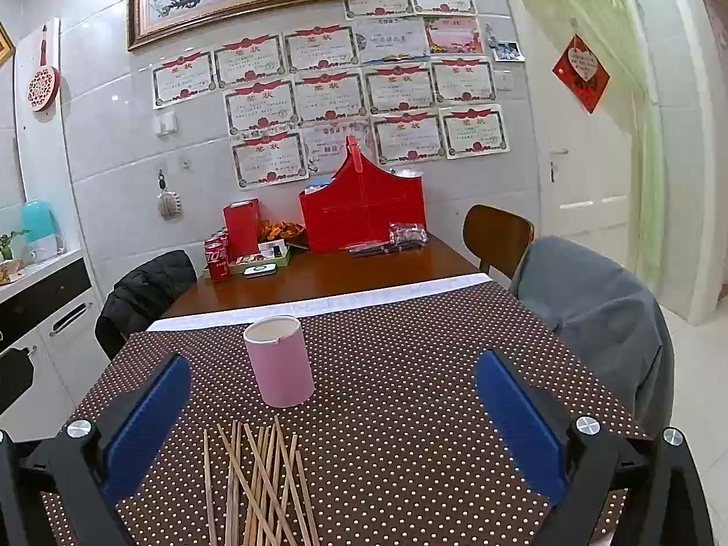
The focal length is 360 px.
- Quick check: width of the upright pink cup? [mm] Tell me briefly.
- Probably around 78 millimetres.
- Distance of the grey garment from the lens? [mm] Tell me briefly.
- 473 millimetres or so.
